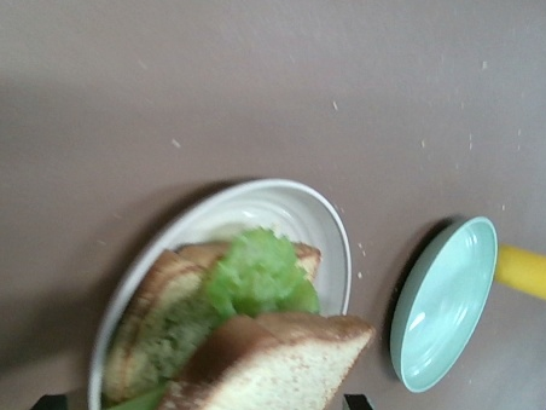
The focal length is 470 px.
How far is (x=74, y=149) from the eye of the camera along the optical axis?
7.92 inches

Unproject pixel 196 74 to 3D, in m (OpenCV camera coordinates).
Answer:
(-0.039, -0.066, 0.237)

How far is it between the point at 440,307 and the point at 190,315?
385 millimetres

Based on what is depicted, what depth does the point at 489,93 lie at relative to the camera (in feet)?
1.623

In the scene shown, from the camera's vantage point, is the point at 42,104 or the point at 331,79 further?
the point at 331,79

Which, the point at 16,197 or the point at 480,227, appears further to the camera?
the point at 480,227

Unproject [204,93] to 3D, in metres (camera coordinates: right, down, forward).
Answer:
(-0.036, -0.058, 0.244)

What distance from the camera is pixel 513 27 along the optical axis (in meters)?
0.490

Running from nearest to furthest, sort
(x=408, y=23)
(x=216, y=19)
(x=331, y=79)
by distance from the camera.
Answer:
(x=216, y=19) < (x=331, y=79) < (x=408, y=23)

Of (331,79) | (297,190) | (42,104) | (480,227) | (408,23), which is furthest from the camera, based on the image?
(480,227)

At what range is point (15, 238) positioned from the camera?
19.1 centimetres

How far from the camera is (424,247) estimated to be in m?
0.485

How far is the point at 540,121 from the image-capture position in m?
0.625

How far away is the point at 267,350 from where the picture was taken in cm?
20.7

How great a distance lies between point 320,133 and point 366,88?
54 millimetres

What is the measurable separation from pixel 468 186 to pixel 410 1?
23.9 centimetres

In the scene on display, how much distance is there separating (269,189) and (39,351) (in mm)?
147

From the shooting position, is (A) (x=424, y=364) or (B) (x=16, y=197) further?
(A) (x=424, y=364)

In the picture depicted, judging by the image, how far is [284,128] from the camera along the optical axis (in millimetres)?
294

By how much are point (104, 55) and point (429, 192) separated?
1.133ft

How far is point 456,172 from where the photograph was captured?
0.489m

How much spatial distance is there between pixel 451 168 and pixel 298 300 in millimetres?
263

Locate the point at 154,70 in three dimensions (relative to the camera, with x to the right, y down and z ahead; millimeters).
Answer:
(-56, -63, 220)
